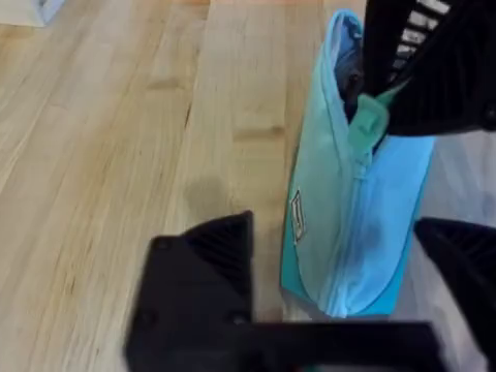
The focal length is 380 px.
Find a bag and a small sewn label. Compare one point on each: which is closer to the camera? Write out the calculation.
Bag: at (355, 187), depth ≈ 19.2 cm
Small sewn label: at (296, 203), depth ≈ 25.6 cm
Depths: 19.2 < 25.6
Answer: bag
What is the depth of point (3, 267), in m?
0.273
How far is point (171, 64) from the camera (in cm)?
39.2
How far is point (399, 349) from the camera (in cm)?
9.7
